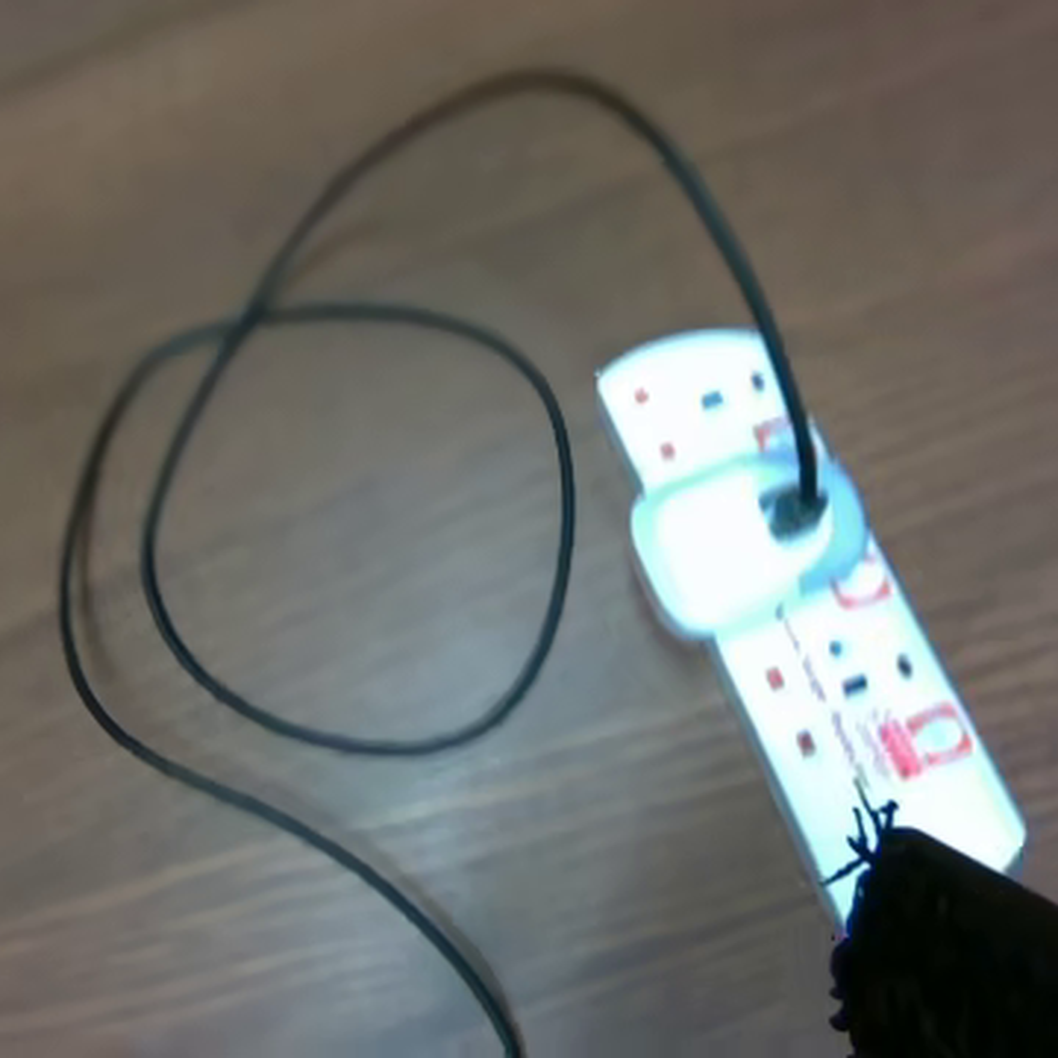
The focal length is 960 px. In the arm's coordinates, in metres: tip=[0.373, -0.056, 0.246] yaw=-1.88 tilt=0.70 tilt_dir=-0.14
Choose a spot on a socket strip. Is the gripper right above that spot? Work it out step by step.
Socket strip: pixel (839, 686)
Going straight down, the gripper lands at: (506, 805)
Error right in the image ~ 0.110 m
Error up in the image ~ 0.038 m
Image right, in the arm's axes = (cos(yaw), sin(yaw)) = (cos(-1.88), sin(-1.88)) = (-0.304, -0.953)
Image up, in the arm's axes = (-sin(yaw), cos(yaw)) = (0.953, -0.304)
Move = error right * image right + error up * image up = 0.110 * (-0.304, -0.953) + 0.038 * (0.953, -0.304) = (0.003, -0.116) m
New position = tip + move = (0.373, -0.056) + (0.003, -0.116) = (0.376, -0.172) m
Distance to move = sqrt(0.003**2 + (-0.116)**2) = 0.116 m
Lined up (within 0.02 m)? 0.116 >= 0.02, so no
